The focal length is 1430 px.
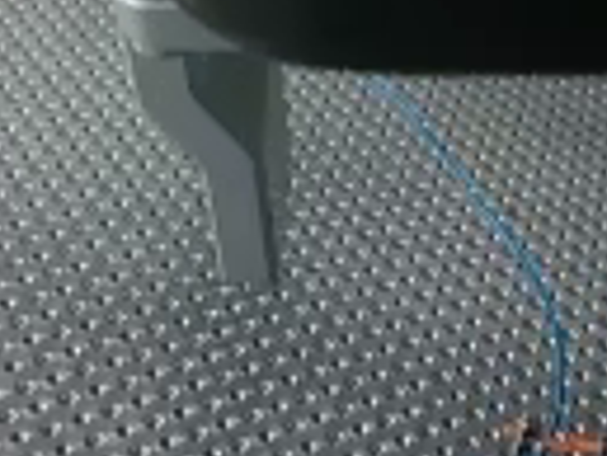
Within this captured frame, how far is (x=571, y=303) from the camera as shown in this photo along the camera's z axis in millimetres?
767

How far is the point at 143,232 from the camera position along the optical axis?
2.495 ft

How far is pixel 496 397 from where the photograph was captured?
0.698m

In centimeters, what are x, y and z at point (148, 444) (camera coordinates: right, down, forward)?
(-6.8, 9.5, 64.1)

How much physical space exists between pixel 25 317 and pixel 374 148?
257mm

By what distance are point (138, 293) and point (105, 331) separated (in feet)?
0.112

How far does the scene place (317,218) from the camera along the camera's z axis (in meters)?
0.794

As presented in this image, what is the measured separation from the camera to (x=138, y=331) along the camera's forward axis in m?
0.699

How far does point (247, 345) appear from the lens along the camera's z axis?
0.702 meters

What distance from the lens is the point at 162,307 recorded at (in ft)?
2.349

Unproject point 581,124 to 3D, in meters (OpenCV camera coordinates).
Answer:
(0.182, -0.068, 0.925)

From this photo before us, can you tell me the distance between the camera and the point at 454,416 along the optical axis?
68.3cm

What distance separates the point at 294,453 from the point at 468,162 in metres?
0.279

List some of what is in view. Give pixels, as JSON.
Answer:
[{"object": "clip", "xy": [562, 448]}]
